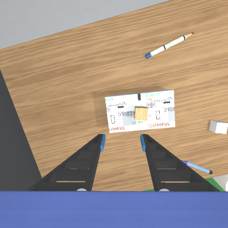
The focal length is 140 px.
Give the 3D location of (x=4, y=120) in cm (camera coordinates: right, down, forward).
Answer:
(-42.3, 2.5, 57.9)

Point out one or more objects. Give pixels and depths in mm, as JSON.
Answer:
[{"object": "cube", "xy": [218, 126], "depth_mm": 394}, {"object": "marker", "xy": [167, 45], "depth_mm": 384}, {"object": "block", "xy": [141, 113], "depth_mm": 346}, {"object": "box", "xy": [126, 108], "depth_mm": 378}]

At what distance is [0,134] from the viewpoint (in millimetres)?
552

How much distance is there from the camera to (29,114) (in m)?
0.47

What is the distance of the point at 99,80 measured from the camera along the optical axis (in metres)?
0.43

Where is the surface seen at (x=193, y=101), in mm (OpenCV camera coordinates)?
(238, -39, 417)

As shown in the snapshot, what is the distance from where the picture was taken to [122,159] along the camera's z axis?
0.47m

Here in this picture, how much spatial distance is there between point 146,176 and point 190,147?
17.7cm

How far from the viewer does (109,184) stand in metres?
0.49

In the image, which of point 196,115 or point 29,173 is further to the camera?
point 29,173

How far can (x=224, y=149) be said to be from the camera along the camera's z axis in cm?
43.5

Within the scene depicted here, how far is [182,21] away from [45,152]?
0.57m

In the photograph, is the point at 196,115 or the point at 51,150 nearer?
the point at 196,115

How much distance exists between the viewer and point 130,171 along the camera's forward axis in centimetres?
47.8

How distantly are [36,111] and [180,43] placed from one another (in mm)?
476

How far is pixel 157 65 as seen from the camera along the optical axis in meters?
0.41

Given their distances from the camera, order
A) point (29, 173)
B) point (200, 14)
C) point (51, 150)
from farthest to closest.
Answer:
1. point (29, 173)
2. point (51, 150)
3. point (200, 14)

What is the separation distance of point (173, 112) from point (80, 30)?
1.125ft
